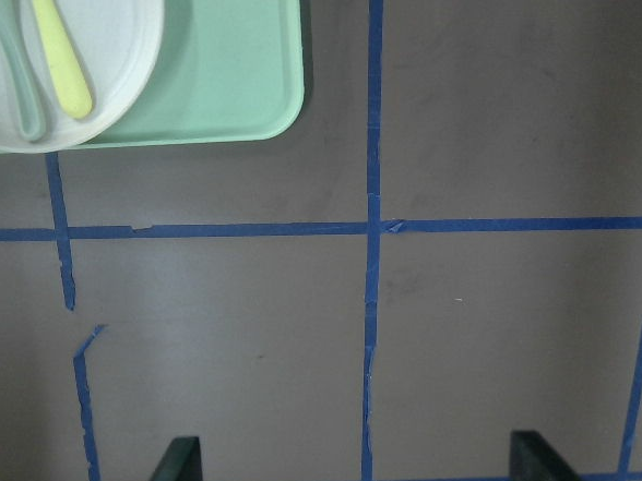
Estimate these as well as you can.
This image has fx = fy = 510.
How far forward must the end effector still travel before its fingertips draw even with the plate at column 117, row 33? approximately 21.4 cm
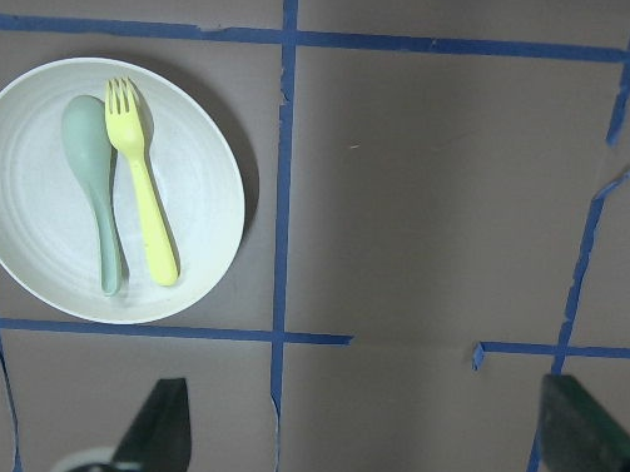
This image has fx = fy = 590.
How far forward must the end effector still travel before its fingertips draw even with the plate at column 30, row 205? approximately 28.5 cm
